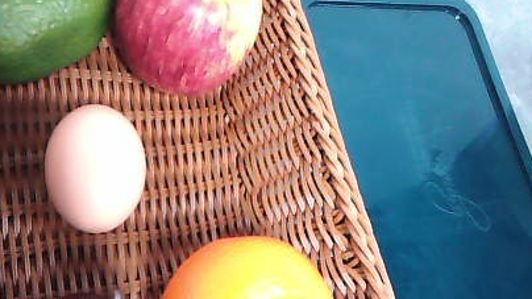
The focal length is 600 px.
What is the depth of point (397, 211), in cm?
37.1
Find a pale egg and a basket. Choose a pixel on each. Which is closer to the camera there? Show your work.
Pale egg: at (95, 163), depth: about 25.8 cm
Basket: at (248, 157), depth: about 32.7 cm
Compare the depths: 25.8 < 32.7
Answer: pale egg
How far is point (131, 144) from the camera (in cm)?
27.0
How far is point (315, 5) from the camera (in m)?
0.41
